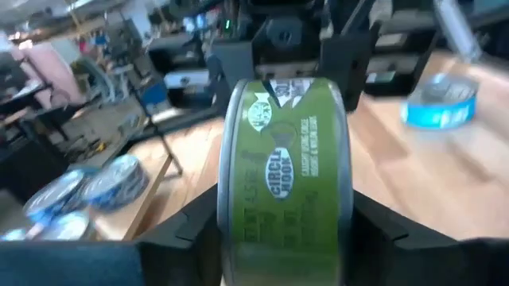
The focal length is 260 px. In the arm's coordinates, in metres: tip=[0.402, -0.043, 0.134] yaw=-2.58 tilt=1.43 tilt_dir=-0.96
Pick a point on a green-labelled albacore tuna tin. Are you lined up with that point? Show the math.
Green-labelled albacore tuna tin: pixel (285, 197)
Spot straight below the gripper: (280, 190)
Gap right in the picture ≈ 0.006 m
Gap up in the picture ≈ -0.031 m
Picture right, in the arm's axes = (cos(yaw), sin(yaw)) = (cos(-2.58), sin(-2.58)) = (-0.846, -0.533)
Picture up, in the arm's axes = (-sin(yaw), cos(yaw)) = (0.533, -0.846)
Move = gap right × picture right + gap up × picture up = 0.006 × (-0.846, -0.533) + (-0.031) × (0.533, -0.846) = (-0.022, 0.023) m
New position = tip + move = (0.402, -0.043) + (-0.022, 0.023) = (0.380, -0.020) m
Distance to move = √((-0.022)² + 0.023²) = 0.032 m
Lined up (within 0.02 m)? 0.032 ≥ 0.02, so no
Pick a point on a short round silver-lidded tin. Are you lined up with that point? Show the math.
Short round silver-lidded tin: pixel (117, 186)
Spot straight below the gripper: (280, 190)
Gap right in the picture ≈ -0.227 m
Gap up in the picture ≈ 0.182 m
Picture right, in the arm's axes = (cos(yaw), sin(yaw)) = (cos(-2.58), sin(-2.58)) = (-0.846, -0.533)
Picture up, in the arm's axes = (-sin(yaw), cos(yaw)) = (0.533, -0.846)
Move = gap right × picture right + gap up × picture up = -0.227 × (-0.846, -0.533) + 0.182 × (0.533, -0.846) = (0.289, -0.033) m
New position = tip + move = (0.402, -0.043) + (0.289, -0.033) = (0.691, -0.076) m
Distance to move = √(0.289² + (-0.033)²) = 0.291 m
Lined up (within 0.02 m)? 0.291 ≥ 0.02, so no
